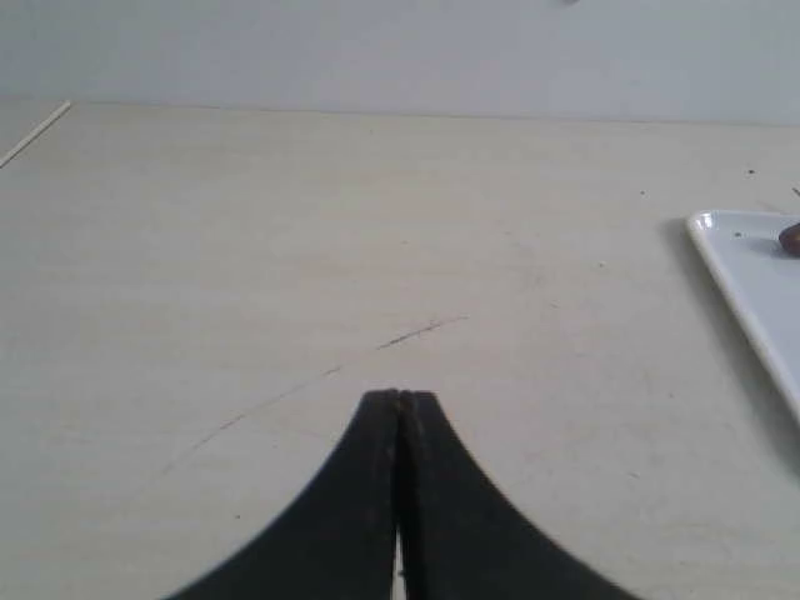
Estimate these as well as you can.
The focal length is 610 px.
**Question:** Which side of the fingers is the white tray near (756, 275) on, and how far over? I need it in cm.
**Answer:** Right by 25.5 cm.

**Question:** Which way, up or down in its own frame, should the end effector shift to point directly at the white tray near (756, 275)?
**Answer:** Down.

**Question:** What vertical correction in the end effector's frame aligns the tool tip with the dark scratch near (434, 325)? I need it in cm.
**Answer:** Down by 10.3 cm.

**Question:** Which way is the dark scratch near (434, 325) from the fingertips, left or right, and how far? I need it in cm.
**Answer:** Right by 2.2 cm.

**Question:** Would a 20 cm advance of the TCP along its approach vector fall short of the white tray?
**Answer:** Yep.

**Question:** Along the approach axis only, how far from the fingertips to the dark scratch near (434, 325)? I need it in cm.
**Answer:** Approx. 26.6 cm.

